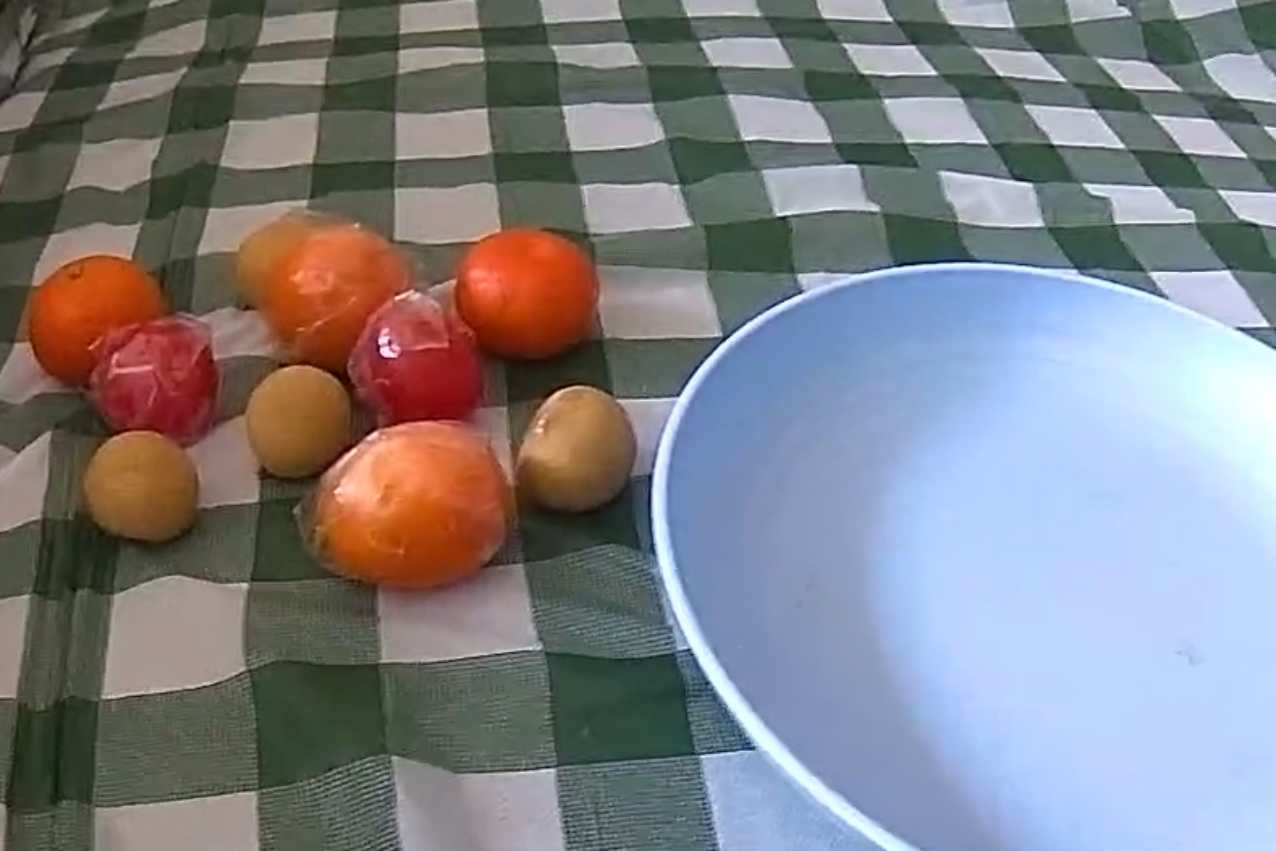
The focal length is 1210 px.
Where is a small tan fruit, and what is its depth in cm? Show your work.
Location: (573, 461)
Opposite edges: (553, 510), (605, 393)
Apparent size = √((605 - 553)² + (510 - 393)²) = 128 px
True size ≈ 2.9 cm
Distance from the camera = focal length × true size / apparent size = 1210 × 2.9 / 128 = 27.4 cm
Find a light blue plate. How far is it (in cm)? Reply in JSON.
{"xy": [1050, 578], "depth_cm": 26.7}
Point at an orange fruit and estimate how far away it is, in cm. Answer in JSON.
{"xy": [97, 293], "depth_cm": 28.1}
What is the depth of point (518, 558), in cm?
26.3
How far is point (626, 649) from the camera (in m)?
0.248
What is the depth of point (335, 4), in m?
0.474
